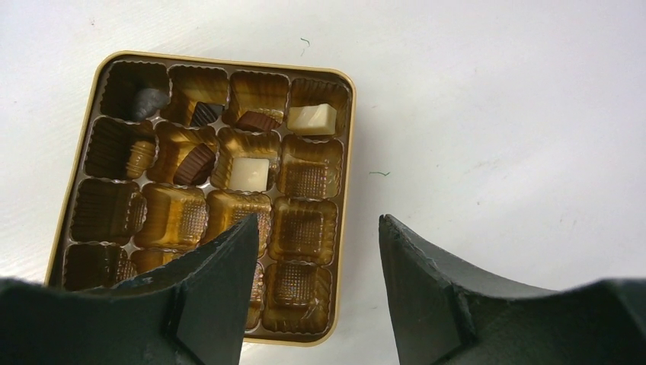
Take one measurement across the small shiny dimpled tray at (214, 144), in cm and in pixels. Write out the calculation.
True span ~ 17.8 cm
Edge pixels: (69, 186), (344, 210)
Apparent span = sqrt((344 - 69)**2 + (210 - 186)**2) = 276 px
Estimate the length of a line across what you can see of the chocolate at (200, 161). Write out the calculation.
True span ~ 3.2 cm
Edge pixels: (182, 184), (210, 149)
Apparent span = sqrt((210 - 182)**2 + (184 - 149)**2) = 45 px
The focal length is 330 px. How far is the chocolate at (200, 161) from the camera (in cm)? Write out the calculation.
Depth = focal length * true span / apparent span = 330 * 3.2 / 45 = 23.5 cm
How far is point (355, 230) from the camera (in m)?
0.263
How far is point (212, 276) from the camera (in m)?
0.086
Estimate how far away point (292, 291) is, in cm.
24.6
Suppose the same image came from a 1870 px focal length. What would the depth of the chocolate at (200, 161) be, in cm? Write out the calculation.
Depth = focal length * true span / apparent span = 1870 * 3.2 / 45 = 133.0 cm
